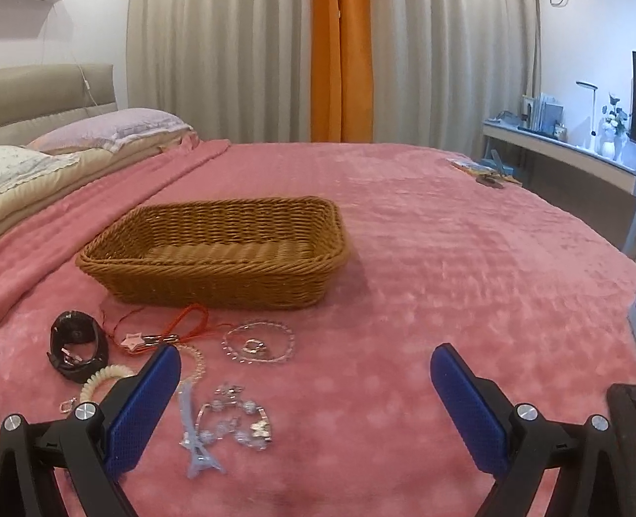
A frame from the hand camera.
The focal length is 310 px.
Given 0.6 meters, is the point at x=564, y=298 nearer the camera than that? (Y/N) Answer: Y
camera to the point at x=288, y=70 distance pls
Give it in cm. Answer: 170.9 centimeters
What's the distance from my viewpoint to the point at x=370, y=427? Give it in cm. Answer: 17.6 centimeters
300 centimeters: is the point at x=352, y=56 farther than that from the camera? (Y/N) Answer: N
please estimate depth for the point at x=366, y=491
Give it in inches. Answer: 5.3 inches
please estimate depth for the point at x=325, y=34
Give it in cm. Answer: 161.1 centimeters
